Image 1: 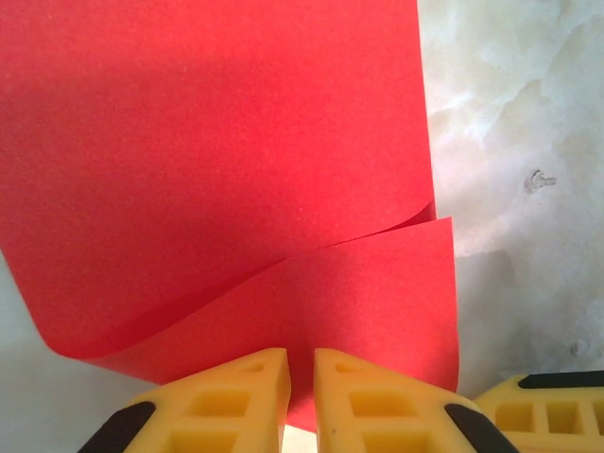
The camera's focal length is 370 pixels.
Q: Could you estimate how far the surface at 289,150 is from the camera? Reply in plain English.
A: 86mm from the camera.
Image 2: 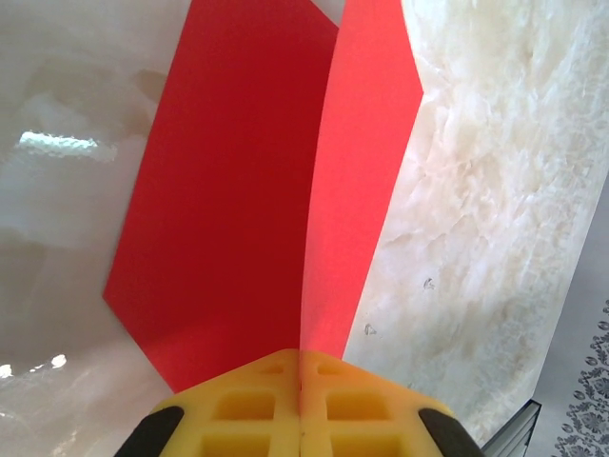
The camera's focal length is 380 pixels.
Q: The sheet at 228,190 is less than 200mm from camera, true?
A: yes
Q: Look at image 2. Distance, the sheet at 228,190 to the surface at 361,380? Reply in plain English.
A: ~61mm
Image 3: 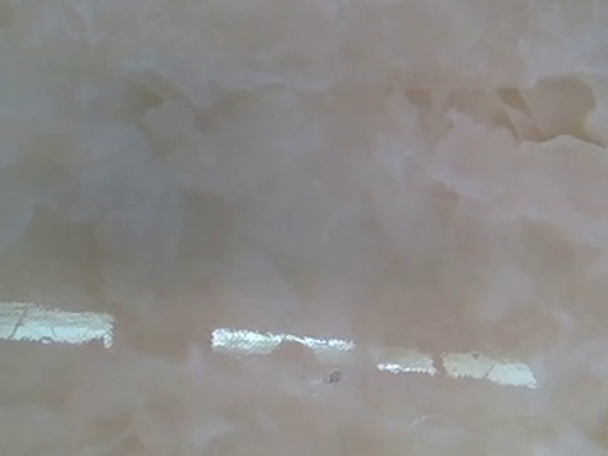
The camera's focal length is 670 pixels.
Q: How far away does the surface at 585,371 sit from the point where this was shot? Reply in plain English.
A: Estimated at 236mm.
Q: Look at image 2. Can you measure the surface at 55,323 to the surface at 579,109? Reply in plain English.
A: Approximately 415mm.
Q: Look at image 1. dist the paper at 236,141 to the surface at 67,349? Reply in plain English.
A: It's about 56mm.
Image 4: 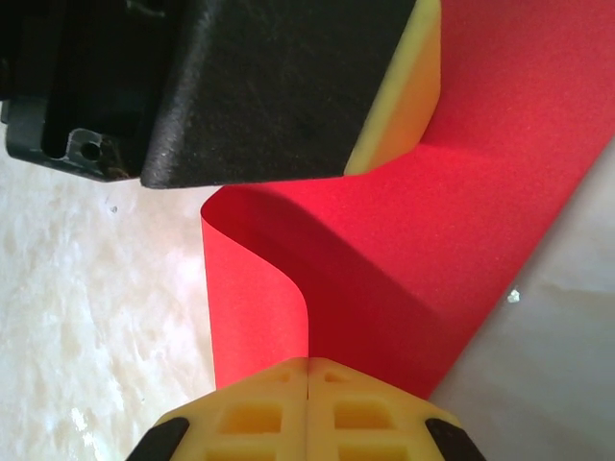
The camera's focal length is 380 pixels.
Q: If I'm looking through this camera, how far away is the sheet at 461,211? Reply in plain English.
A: Looks like 97mm.
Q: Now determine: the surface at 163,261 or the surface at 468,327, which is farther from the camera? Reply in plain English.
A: The surface at 163,261 is more distant.
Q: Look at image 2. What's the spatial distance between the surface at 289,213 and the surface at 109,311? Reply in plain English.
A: My estimate is 58mm.
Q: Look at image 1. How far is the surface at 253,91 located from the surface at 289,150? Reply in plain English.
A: It's about 15mm.
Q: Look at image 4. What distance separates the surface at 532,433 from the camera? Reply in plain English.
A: It's 82mm away.
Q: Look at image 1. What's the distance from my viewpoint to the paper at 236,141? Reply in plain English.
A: Estimated at 81mm.
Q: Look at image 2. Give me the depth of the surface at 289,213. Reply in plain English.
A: Looks like 119mm.
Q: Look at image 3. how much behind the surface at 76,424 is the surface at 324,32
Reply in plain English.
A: 32mm behind.
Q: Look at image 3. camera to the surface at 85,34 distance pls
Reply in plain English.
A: Somewhere near 217mm.
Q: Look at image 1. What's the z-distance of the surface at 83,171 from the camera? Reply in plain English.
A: That's 71mm.
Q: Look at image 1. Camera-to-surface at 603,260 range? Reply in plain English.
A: About 140mm from the camera.
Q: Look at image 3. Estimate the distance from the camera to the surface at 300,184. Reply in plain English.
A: The camera is 225mm from the surface at 300,184.
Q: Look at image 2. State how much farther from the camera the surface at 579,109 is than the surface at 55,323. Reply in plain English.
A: About 243mm further away.
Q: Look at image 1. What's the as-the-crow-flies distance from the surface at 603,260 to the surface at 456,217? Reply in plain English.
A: roughly 77mm
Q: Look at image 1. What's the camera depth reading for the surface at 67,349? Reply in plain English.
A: I'd estimate 75mm.
